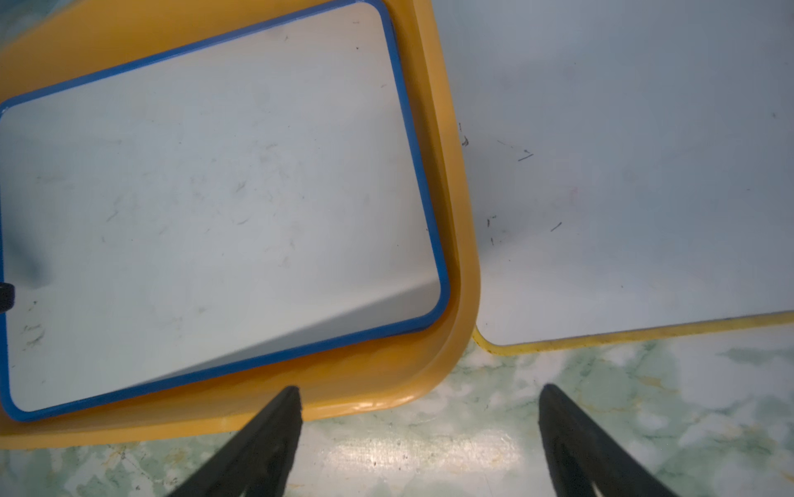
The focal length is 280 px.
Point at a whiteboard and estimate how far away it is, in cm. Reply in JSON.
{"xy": [219, 226], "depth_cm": 19.2}
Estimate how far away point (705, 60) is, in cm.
16.0
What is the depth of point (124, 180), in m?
0.204
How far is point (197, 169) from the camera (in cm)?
19.6
